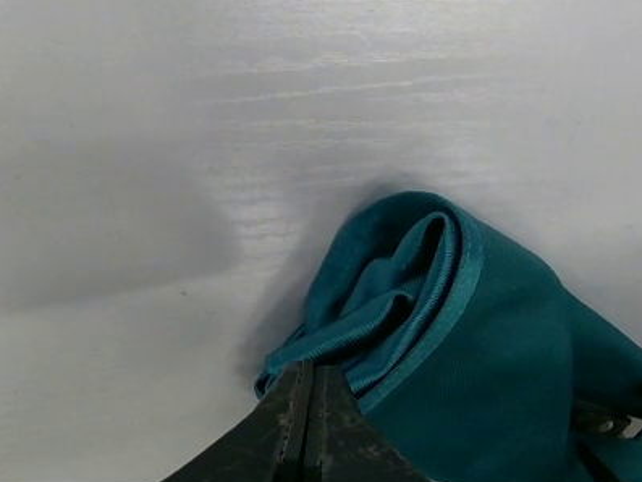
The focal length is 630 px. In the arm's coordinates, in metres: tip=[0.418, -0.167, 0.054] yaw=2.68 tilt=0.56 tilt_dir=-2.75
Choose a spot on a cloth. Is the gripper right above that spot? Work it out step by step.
Cloth: pixel (466, 351)
Spot straight below the gripper: (264, 300)
Error right in the picture ≈ 0.060 m
Error up in the picture ≈ -0.022 m
Picture right, in the arm's axes = (cos(yaw), sin(yaw)) = (cos(2.68), sin(2.68)) = (-0.895, 0.445)
Picture up, in the arm's axes = (-sin(yaw), cos(yaw)) = (-0.445, -0.895)
Move = error right × picture right + error up × picture up = 0.060 × (-0.895, 0.445) + (-0.022) × (-0.445, -0.895) = (-0.044, 0.046) m
Target = tip + move = (0.418, -0.167) + (-0.044, 0.046) = (0.374, -0.121) m
Length of the move = √((-0.044)² + 0.046²) = 0.064 m
Lined up (within 0.02 m)? 0.064 ≥ 0.02, so no
